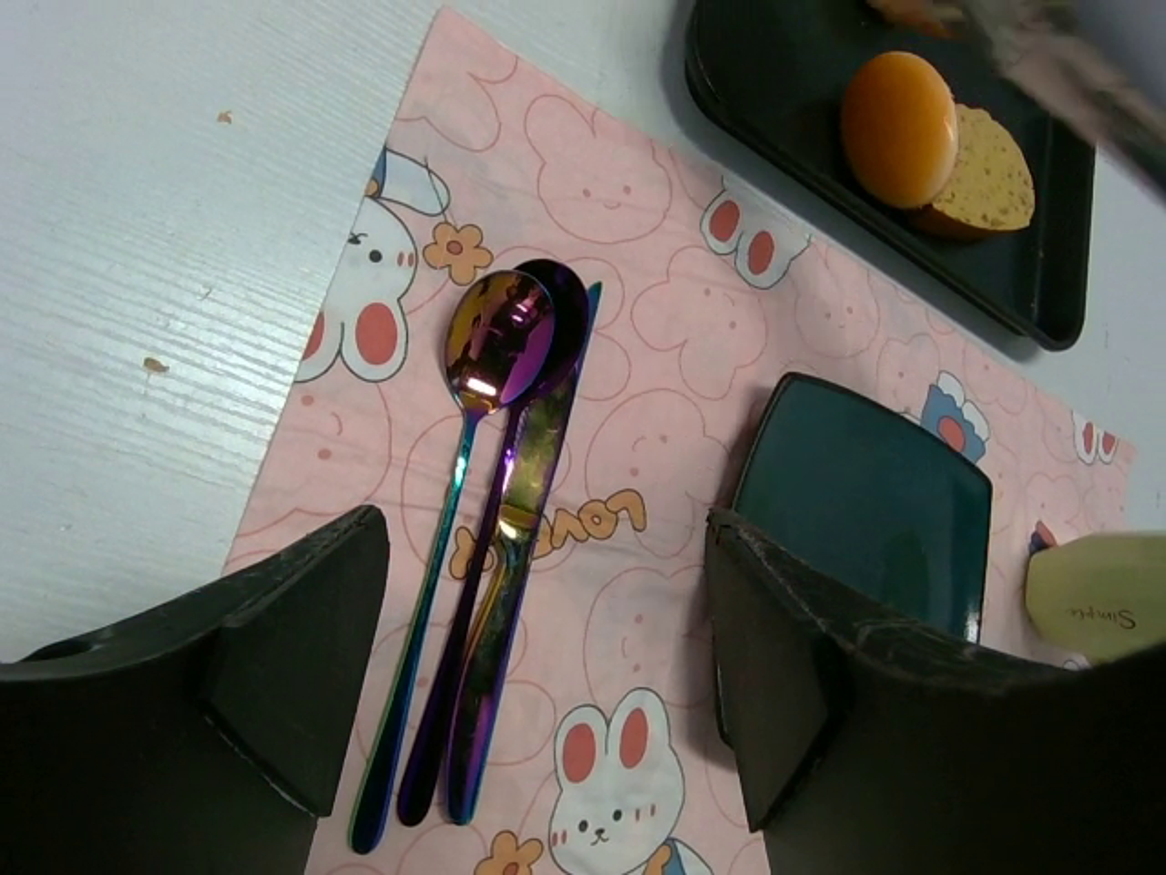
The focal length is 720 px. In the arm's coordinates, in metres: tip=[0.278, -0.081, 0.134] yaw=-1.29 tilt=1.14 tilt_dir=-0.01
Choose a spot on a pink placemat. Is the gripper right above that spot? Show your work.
Pink placemat: pixel (500, 172)
Going straight down, the gripper lands at: (375, 543)
Offset right in the image: about 0.043 m
Offset up in the image: about 0.151 m
Image right, in the arm's axes = (cos(yaw), sin(yaw)) = (cos(-1.29), sin(-1.29)) = (0.277, -0.961)
Image up, in the arm's axes = (-sin(yaw), cos(yaw)) = (0.961, 0.277)
Move = offset right * image right + offset up * image up = 0.043 * (0.277, -0.961) + 0.151 * (0.961, 0.277) = (0.157, 0.001) m
New position = tip + move = (0.278, -0.081) + (0.157, 0.001) = (0.435, -0.080) m
Length of the move = sqrt(0.157^2 + 0.001^2) = 0.157 m
Lined up (within 0.02 m)? 0.157 >= 0.02, so no
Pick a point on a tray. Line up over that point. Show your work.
Tray: pixel (771, 64)
Going straight down, the gripper lands at: (375, 543)
Offset right in the image: about 0.197 m
Offset up in the image: about 0.257 m
Image right, in the arm's axes = (cos(yaw), sin(yaw)) = (cos(-1.29), sin(-1.29)) = (0.277, -0.961)
Image up, in the arm's axes = (-sin(yaw), cos(yaw)) = (0.961, 0.277)
Move = offset right * image right + offset up * image up = 0.197 * (0.277, -0.961) + 0.257 * (0.961, 0.277) = (0.302, -0.118) m
New position = tip + move = (0.278, -0.081) + (0.302, -0.118) = (0.580, -0.199) m
Length of the move = sqrt(0.302^2 + (-0.118)^2) = 0.324 m
Lined up before the move (within 0.02 m)? 0.324 >= 0.02, so no
